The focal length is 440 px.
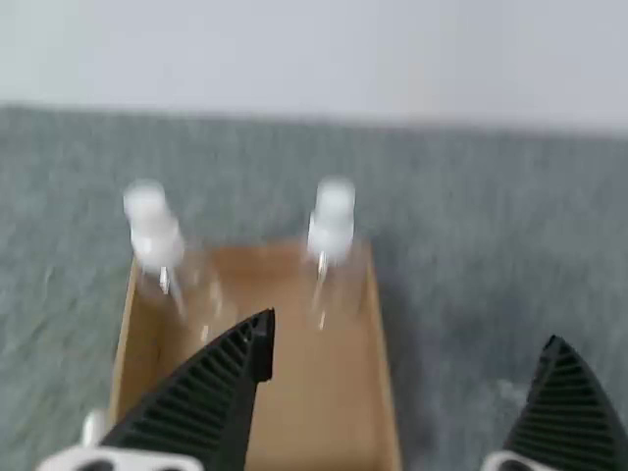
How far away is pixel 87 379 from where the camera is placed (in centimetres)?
35.8

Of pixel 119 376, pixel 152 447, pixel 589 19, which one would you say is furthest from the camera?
pixel 589 19

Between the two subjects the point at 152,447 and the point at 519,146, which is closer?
the point at 152,447

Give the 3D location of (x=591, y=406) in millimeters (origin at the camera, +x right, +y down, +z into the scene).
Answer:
(52, 33, 85)

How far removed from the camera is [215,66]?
490mm

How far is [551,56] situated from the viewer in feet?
1.537

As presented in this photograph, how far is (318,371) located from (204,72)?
1.138 feet

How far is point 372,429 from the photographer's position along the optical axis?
338mm

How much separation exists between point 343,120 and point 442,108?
11.8cm

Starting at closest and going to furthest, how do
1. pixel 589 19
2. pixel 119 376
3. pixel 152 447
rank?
1. pixel 152 447
2. pixel 119 376
3. pixel 589 19

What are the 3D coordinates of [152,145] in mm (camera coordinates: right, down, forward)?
(-191, -102, 498)

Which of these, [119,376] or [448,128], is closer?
[119,376]

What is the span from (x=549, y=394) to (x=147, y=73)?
51.7 centimetres

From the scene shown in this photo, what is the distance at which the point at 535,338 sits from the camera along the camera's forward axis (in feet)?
1.300

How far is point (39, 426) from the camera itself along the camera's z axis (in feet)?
1.119

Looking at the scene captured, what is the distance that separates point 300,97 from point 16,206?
0.322 metres

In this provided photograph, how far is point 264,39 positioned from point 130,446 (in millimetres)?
463

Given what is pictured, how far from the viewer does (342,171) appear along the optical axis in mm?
493

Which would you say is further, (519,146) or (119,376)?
(519,146)

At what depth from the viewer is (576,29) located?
440mm

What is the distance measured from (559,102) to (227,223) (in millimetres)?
406

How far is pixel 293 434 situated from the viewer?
0.335 meters

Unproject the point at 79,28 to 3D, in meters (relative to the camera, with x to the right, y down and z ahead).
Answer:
(-0.251, -0.214, 0.457)
